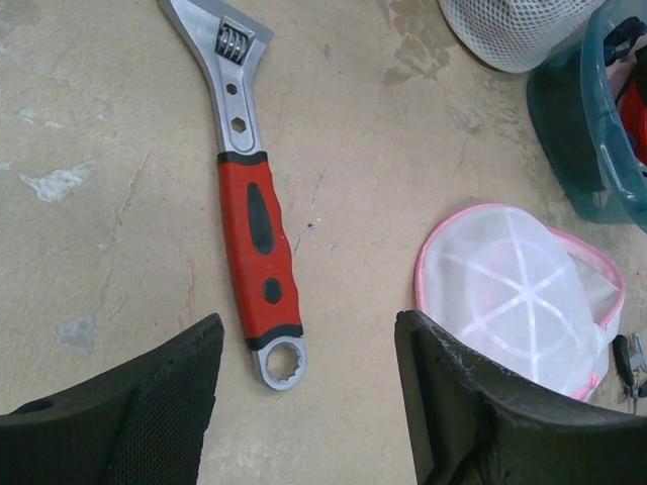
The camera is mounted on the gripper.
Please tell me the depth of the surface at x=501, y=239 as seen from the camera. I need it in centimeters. Around 32.1 cm.
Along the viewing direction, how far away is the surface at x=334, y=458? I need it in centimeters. 26.6 cm from the camera.
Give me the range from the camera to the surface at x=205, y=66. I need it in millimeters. Roughly 241 mm from the viewpoint.
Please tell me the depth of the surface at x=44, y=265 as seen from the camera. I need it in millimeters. 197 mm from the camera.
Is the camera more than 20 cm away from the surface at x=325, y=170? yes
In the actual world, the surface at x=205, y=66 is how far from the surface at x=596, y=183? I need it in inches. Roughly 15.7 in.
